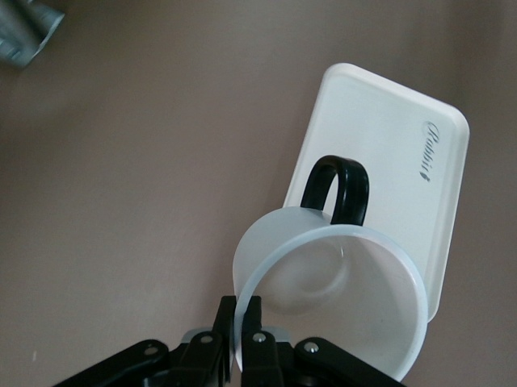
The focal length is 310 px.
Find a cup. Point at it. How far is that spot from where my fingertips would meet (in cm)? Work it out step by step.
Where the fingertips would meet: pixel (241, 315), depth: about 16.4 cm
Cup: pixel (333, 280), depth: about 22.6 cm
Ahead = object depth - fingertip depth = 22.6 - 16.4 = 6.2 cm
Right of the fingertips: about 6.2 cm
Down from the fingertips: about -0.2 cm
Straight-line distance = sqrt(ahead^2 + right^2 + down^2) = sqrt(6.2^2 + 6.2^2 + (-0.2)^2) = 8.8 cm
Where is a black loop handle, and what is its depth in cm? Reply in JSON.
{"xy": [352, 176], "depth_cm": 15.3}
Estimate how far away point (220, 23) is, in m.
0.42
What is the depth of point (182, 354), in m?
0.11
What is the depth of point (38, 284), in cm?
32.7
